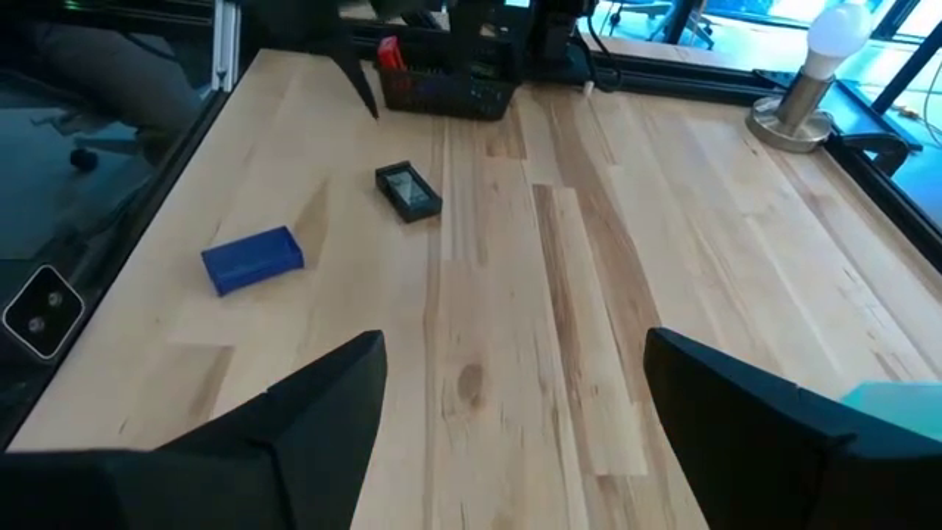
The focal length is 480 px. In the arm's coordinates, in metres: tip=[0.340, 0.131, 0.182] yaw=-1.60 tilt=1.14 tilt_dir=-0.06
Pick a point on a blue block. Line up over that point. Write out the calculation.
Blue block: at (253, 258)
Spot straight below the gripper: below the image
Offset right in the image ≈ -0.162 m
Offset up in the image ≈ 0.178 m
Image right, in the arm's axes = (cos(yaw), sin(yaw)) = (cos(-1.60), sin(-1.60)) = (-0.029, -1.000)
Image up, in the arm's axes = (-sin(yaw), cos(yaw)) = (1.000, -0.029)
Move = offset right · image right + offset up · image up = -0.162 · (-0.029, -1.000) + 0.178 · (1.000, -0.029) = (0.183, 0.157) m
New position = tip + move = (0.340, 0.131) + (0.183, 0.157) = (0.523, 0.288) m
Distance to move = √(0.183² + 0.157²) = 0.241 m
Lined up before moving (within 0.02 m)? 0.241 ≥ 0.02, so no
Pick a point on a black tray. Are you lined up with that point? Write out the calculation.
Black tray: at (440, 90)
Spot straight below the gripper: below the image
Offset right in the image ≈ -0.043 m
Offset up in the image ≈ 0.422 m
Image right, in the arm's axes = (cos(yaw), sin(yaw)) = (cos(-1.60), sin(-1.60)) = (-0.029, -1.000)
Image up, in the arm's axes = (-sin(yaw), cos(yaw)) = (1.000, -0.029)
Move = offset right · image right + offset up · image up = -0.043 · (-0.029, -1.000) + 0.422 · (1.000, -0.029) = (0.423, 0.031) m
New position = tip + move = (0.340, 0.131) + (0.423, 0.031) = (0.763, 0.162) m
Distance to move = √(0.423² + 0.031²) = 0.424 m
Lined up (within 0.02 m)? 0.424 ≥ 0.02, so no
